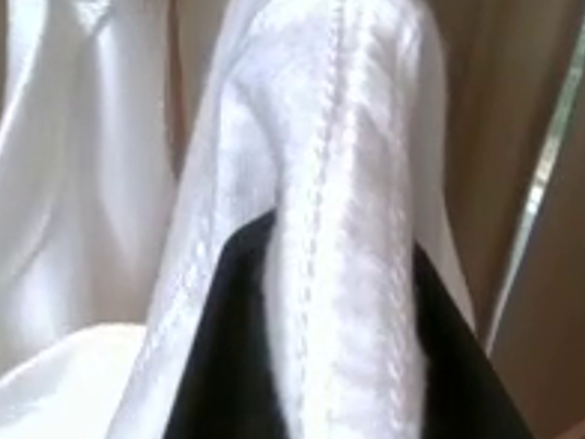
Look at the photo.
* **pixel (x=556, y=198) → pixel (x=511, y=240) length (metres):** 0.058
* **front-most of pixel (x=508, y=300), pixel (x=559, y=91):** pixel (x=559, y=91)
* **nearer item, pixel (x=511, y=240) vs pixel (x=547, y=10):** pixel (x=547, y=10)
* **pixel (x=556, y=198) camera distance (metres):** 0.759
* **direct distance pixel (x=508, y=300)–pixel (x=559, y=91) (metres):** 0.210
